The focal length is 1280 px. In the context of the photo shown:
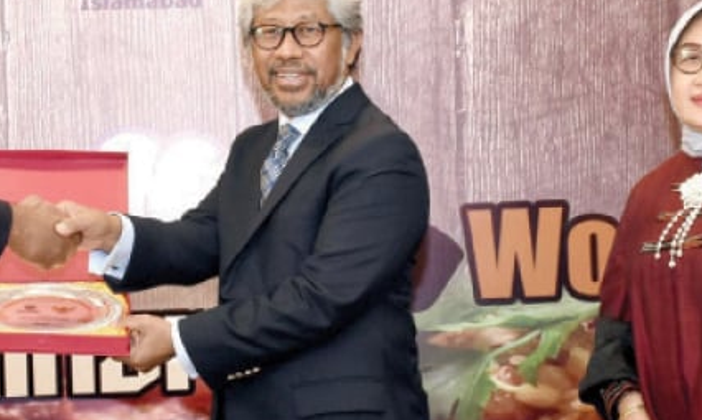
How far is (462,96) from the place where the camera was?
3.36m

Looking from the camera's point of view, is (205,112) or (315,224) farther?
(205,112)

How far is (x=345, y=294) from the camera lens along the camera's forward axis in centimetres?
231

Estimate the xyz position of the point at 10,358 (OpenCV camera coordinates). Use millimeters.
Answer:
(-874, 381, 3240)

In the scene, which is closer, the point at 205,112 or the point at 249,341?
the point at 249,341

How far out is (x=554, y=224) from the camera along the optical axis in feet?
11.2

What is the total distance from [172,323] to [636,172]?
1485 millimetres

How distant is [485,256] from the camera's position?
337 cm

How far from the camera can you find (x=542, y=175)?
339 centimetres

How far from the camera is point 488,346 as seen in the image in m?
3.36

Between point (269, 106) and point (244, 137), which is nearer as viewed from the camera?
point (244, 137)

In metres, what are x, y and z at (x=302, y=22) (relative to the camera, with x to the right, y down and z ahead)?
(-0.10, -0.37, 2.50)

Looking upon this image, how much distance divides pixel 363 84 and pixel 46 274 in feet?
3.66

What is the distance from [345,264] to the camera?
232cm

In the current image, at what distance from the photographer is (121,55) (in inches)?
128

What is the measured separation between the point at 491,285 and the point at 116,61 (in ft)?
3.73

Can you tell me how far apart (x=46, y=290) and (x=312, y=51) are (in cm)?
70

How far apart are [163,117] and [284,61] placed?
843 mm

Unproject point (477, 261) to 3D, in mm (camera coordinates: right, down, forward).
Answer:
(330, 134, 3369)

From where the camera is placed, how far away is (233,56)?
330 centimetres

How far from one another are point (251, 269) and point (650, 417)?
0.81 metres
